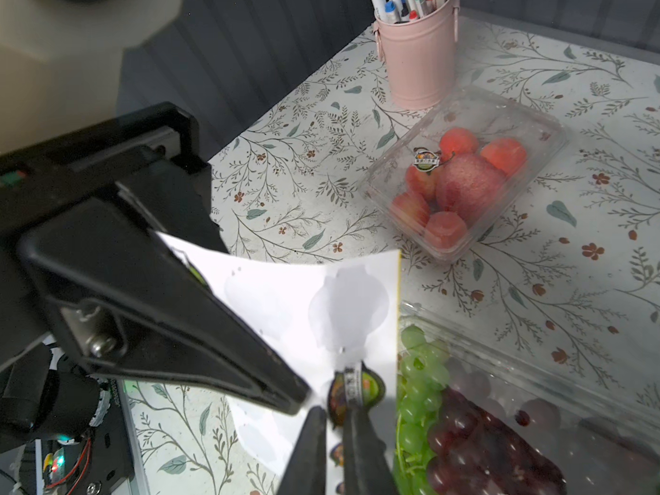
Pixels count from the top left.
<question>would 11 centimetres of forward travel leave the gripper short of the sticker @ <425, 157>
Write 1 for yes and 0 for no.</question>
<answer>1</answer>
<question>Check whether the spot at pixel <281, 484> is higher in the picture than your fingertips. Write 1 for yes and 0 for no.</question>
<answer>0</answer>
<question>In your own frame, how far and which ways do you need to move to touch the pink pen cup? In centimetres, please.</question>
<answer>right by 8.9 centimetres, then up by 11.3 centimetres, then forward by 38.4 centimetres</answer>
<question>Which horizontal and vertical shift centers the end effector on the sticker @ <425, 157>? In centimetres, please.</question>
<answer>right by 8.0 centimetres, then up by 1.9 centimetres</answer>
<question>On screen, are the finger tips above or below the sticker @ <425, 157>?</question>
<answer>below</answer>
